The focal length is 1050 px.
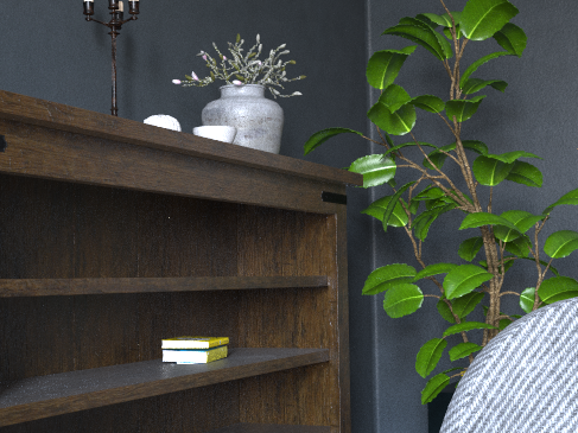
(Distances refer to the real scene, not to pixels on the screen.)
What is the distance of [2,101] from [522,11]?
10.4ft

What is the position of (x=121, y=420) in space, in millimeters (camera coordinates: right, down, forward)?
(-451, 550, 2846)

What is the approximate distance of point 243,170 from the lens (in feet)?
8.95

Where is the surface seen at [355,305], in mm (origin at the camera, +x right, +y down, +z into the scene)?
(289, 387, 4569)

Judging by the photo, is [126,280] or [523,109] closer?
[126,280]

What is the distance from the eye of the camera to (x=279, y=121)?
306 cm

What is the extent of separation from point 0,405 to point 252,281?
0.99 meters

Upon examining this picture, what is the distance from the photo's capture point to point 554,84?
4462 millimetres

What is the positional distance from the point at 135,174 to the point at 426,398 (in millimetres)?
1571

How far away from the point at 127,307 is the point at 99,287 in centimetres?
72

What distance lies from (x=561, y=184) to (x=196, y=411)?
2022mm

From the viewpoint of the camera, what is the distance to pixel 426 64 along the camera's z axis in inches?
185

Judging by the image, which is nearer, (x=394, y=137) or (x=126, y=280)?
(x=126, y=280)

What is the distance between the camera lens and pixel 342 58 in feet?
14.9

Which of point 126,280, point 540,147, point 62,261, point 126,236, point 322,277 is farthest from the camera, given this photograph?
point 540,147

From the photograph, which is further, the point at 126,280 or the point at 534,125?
the point at 534,125

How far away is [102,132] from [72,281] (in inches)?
12.0

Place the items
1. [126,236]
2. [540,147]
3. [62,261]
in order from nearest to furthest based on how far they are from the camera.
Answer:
[62,261]
[126,236]
[540,147]

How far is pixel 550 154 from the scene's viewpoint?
4.46 meters

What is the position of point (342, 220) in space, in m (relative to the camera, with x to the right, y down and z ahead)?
(0.17, 0.01, 3.33)

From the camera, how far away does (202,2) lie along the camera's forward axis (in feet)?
11.3

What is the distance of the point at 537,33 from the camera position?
450cm

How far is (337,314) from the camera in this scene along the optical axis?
10.7 ft
